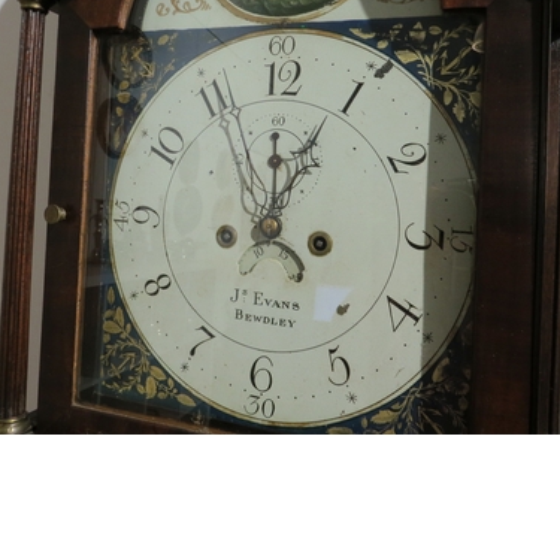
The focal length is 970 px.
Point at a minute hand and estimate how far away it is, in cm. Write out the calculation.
Position in the image: (250, 169)
Edge pixels: (224, 73), (257, 211)
Span in pixels = √((257 - 224)² + (211 - 73)²) = 142 px
True span ≈ 12.5 cm
Distance from the camera = focal length · true span / span in pixels = 970 · 12.5 / 142 = 85.4 cm
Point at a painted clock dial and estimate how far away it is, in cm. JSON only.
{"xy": [288, 212], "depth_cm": 84.7}
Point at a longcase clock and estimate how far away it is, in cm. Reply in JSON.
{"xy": [294, 184], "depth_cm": 84.5}
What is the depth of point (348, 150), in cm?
83.3
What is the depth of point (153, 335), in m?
0.891
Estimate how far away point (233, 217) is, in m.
0.863
